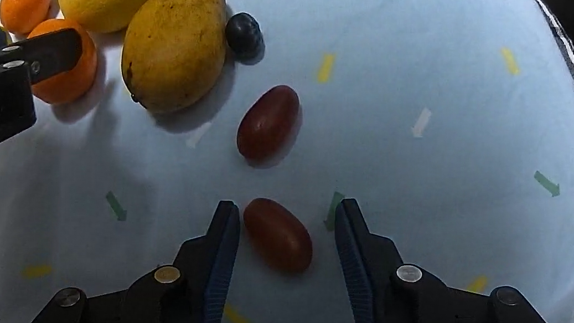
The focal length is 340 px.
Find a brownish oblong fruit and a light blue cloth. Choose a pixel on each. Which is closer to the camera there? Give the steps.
Brownish oblong fruit: at (282, 242), depth ≈ 11.1 cm
Light blue cloth: at (436, 117), depth ≈ 13.7 cm
Compare the depths: 11.1 < 13.7
Closer: brownish oblong fruit
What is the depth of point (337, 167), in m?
0.133
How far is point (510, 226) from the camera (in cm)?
11.3
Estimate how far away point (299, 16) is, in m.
0.166
